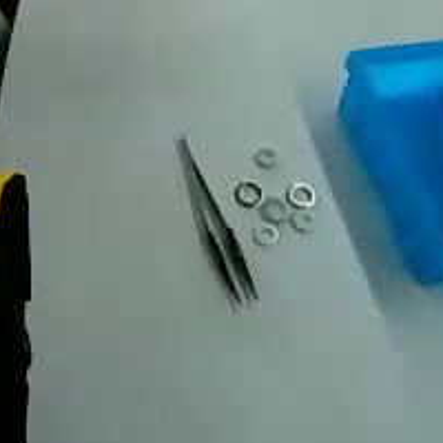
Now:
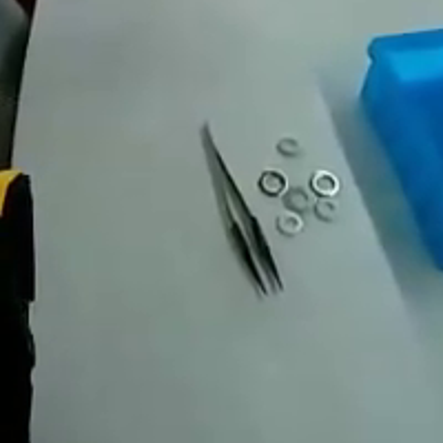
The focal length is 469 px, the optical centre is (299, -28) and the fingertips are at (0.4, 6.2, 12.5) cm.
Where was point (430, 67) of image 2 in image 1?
[409, 81]
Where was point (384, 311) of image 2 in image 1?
[360, 322]
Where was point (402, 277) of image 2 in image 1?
[378, 290]
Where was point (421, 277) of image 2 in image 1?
[398, 290]
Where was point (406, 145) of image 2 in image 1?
[384, 158]
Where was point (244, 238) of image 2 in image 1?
[220, 248]
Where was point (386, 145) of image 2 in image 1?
[364, 158]
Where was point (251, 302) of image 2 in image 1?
[226, 312]
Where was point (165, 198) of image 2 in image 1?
[142, 207]
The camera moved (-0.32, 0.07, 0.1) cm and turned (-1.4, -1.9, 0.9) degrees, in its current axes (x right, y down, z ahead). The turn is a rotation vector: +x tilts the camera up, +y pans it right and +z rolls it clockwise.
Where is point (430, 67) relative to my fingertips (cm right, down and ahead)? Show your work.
Match in image 1: (409, 81)
Lens distortion: small
Without the rotation = (409, 81) rotated by (1.4, 1.9, -0.9) degrees = (427, 68)
Shift in x = 427 − 430 = -3 px, too small to triangulate
Estimated depth ≈ 35.4 cm
Right of the camera ≈ 10.3 cm
Down from the camera ≈ 7.5 cm
Offset = (right, down, depth) − fingertips = (10.3, 7.5, 35.4) − (0.4, 6.2, 12.5) = (9.9, 1.3, 22.9) cm
Is that point where the fingertips would close? no
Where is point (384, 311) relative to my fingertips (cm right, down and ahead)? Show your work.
Match in image 1: (360, 322)
Lens distortion: too large to triangulate
Estimated depth ≈ 21.1 cm
Right of the camera ≈ 4.8 cm
Down from the camera ≈ 19.1 cm
Offset = (right, down, depth) − fingertips = (4.8, 19.1, 21.1) − (0.4, 6.2, 12.5) = (4.4, 12.9, 8.6) cm
Is that point where the fingertips would close? no
